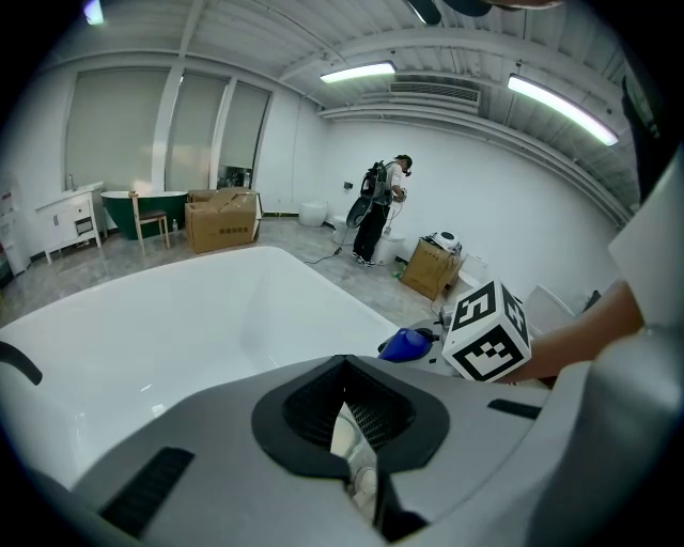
the point at (395, 270) observed depth = 2598 millimetres
nearer item, the cap at (406, 344) vs the point at (342, 217) = the cap at (406, 344)
